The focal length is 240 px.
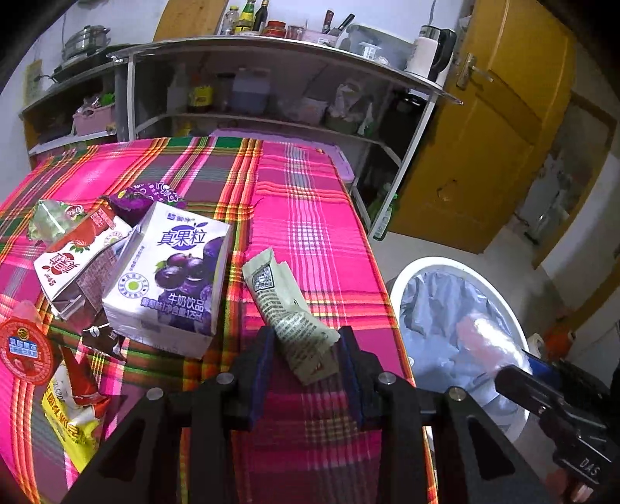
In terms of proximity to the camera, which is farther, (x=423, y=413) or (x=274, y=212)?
(x=274, y=212)

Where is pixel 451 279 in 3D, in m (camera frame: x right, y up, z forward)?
(0.193, -0.012, 0.279)

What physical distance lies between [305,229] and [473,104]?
3.410 feet

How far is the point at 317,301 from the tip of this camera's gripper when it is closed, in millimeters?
28

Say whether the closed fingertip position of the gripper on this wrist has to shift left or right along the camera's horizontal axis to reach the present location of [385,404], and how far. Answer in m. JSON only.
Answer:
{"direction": "right", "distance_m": 0.026}

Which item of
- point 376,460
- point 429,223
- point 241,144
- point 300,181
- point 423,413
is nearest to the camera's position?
point 423,413

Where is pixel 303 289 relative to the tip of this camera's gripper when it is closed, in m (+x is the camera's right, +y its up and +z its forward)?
(-0.003, 0.023, 0.028)

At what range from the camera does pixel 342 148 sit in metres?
1.122

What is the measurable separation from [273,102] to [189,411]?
3.549 feet

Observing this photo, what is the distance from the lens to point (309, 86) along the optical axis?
34.44 inches

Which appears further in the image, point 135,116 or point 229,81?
point 229,81

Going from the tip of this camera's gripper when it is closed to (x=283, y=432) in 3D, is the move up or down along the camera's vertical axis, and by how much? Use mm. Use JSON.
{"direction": "down", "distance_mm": 44}

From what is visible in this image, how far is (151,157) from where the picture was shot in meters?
0.240

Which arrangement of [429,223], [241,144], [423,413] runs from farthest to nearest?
1. [429,223]
2. [241,144]
3. [423,413]

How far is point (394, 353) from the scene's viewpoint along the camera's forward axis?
0.459ft

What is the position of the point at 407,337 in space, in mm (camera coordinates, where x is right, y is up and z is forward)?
(155, -102, 335)

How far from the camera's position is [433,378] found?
11.56 inches

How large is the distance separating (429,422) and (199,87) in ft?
3.752

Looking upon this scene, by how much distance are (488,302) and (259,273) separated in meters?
0.315

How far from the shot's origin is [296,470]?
84 millimetres

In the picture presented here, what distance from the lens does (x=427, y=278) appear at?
0.270 metres

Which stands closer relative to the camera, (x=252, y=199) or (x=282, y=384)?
(x=282, y=384)

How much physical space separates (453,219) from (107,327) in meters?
1.373

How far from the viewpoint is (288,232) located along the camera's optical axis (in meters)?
0.194

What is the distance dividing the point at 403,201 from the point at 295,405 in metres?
1.076

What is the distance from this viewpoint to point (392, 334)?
0.149 metres

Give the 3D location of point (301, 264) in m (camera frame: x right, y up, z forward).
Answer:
(-0.005, 0.004, 0.172)
